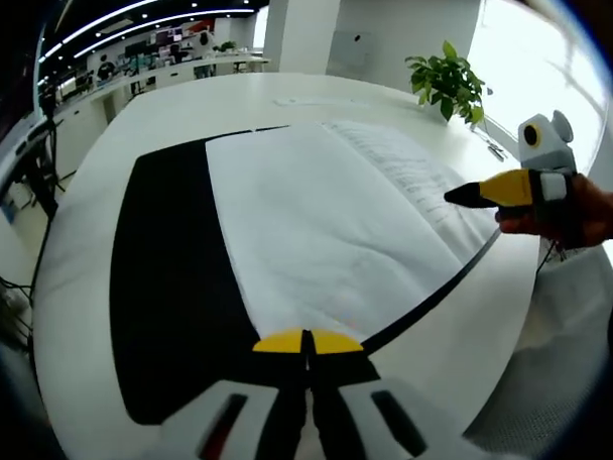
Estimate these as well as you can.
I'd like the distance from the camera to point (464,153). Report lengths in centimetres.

About 44.0 centimetres.

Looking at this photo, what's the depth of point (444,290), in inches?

The depth is 6.0 inches.

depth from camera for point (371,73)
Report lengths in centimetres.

Around 232.7 centimetres.

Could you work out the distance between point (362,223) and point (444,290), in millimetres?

I get 97 millimetres.

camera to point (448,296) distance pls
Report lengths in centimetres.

Roughly 15.0 centimetres from the viewpoint.

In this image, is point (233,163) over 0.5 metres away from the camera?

No

